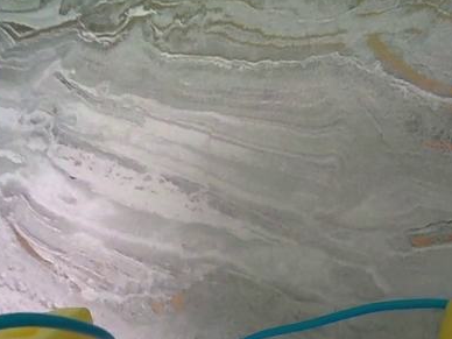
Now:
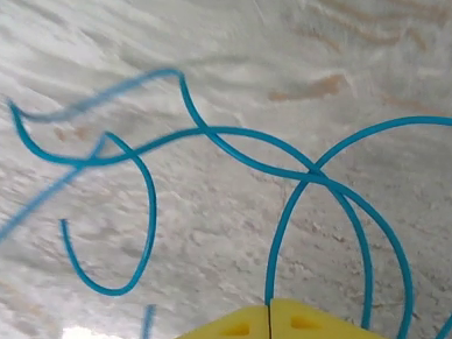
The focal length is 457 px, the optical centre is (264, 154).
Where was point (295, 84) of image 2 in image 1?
[443, 218]
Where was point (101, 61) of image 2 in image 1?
[189, 210]
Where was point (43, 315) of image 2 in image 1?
out of view
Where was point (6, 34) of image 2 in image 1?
[87, 189]
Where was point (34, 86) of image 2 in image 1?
[120, 248]
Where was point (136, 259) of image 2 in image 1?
out of view
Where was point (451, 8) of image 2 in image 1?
out of view
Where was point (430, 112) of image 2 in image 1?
out of view
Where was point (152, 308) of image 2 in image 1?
out of view
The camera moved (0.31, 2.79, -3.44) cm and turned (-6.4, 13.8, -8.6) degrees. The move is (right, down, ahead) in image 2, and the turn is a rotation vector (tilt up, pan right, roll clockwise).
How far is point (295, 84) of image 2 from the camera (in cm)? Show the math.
Same point in image 1: (443, 218)
Lens distortion: small
With the camera's turn undone = (443, 218) rotated by (6.4, -13.8, 8.6) degrees = (317, 181)
Shift in y = 181 - 84 = 97 px
Pixels from centre = 181 - 154 = 27 px
Depth = (focal length * move down - pixels from centre * move ahead) / shift = (457 * 2.79 - 27 * (-3.44)) / 97 = (1275.03 - (-92.88)) / 97 = 1367.91 / 97 = 14.1 cm
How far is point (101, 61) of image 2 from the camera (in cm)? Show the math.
Same point in image 1: (189, 210)
Lens distortion: small
With the camera's turn undone = (189, 210) rotated by (6.4, -13.8, 8.6) degrees = (66, 140)
Shift in y = 140 - 61 = 79 px
Pixels from centre = 140 - 154 = -14 px
Depth = (focal length * move down - pixels from centre * move ahead) / shift = (457 * 2.79 - (-14) * (-3.44)) / 79 = (1275.03 - 48.16) / 79 = 1226.87 / 79 = 15.5 cm
